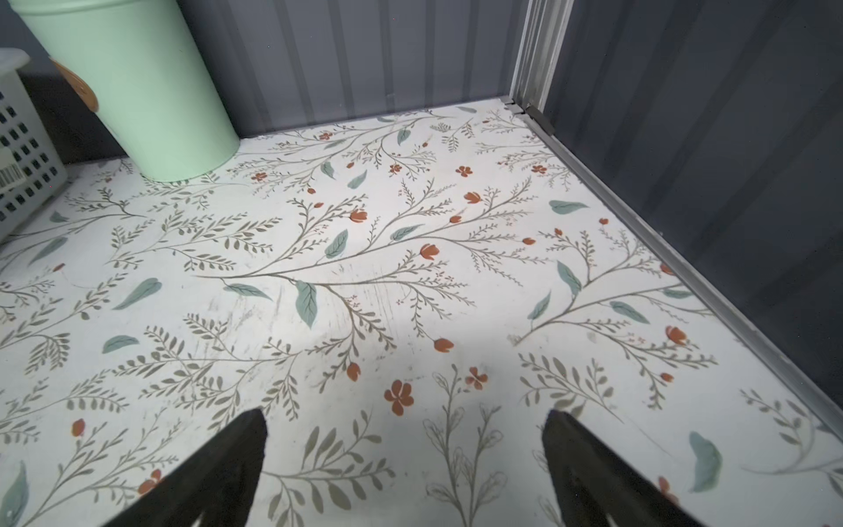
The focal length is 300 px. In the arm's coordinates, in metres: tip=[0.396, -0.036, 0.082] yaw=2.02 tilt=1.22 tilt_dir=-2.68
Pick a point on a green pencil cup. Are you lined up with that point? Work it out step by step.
Green pencil cup: at (121, 46)
Spot straight below the gripper: (417, 475)
Gap right in the picture ≈ -0.236 m
Gap up in the picture ≈ 0.250 m
Picture right, in the arm's axes = (cos(yaw), sin(yaw)) = (cos(2.02), sin(2.02)) = (-0.434, 0.901)
Picture up, in the arm's axes = (-sin(yaw), cos(yaw)) = (-0.901, -0.434)
Move = gap right × picture right + gap up × picture up = -0.236 × (-0.434, 0.901) + 0.250 × (-0.901, -0.434) = (-0.123, -0.321) m
Goal = tip + move = (0.396, -0.036) + (-0.123, -0.321) = (0.273, -0.357) m
Distance to move = √((-0.123)² + (-0.321)²) = 0.344 m
Lined up (within 0.02 m)? 0.344 ≥ 0.02, so no
